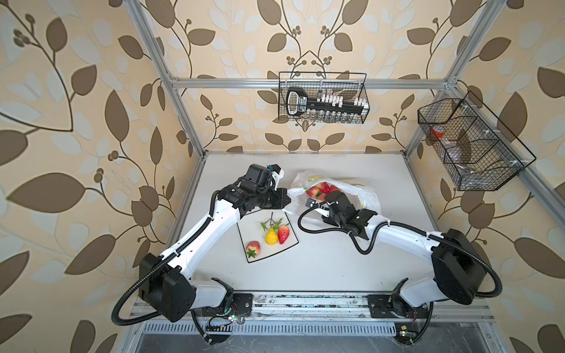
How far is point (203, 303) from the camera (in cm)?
55.6
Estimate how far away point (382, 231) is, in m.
0.563
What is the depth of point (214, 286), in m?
0.614
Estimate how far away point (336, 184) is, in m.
0.760
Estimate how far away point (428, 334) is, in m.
0.696
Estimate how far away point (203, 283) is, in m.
0.578
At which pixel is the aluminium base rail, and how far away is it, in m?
(271, 314), 0.740 m
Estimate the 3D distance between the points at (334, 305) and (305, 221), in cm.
30.3
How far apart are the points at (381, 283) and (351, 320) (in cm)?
17.5
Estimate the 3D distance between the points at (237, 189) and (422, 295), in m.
0.558
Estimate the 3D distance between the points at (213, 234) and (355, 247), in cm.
37.3
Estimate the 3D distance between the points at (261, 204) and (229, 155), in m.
0.670
